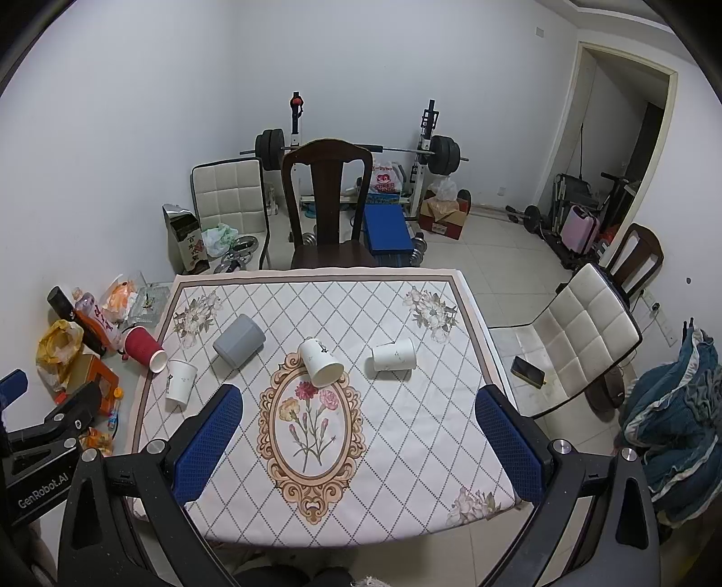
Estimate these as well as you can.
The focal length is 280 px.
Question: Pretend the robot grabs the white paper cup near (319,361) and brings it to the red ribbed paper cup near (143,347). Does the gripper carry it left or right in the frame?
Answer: Left

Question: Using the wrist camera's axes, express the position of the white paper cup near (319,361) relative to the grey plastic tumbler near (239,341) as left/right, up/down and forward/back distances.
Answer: 0.177 m to the right, 0.035 m down and 0.012 m back

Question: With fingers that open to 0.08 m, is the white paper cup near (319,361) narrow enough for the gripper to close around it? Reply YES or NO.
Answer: YES

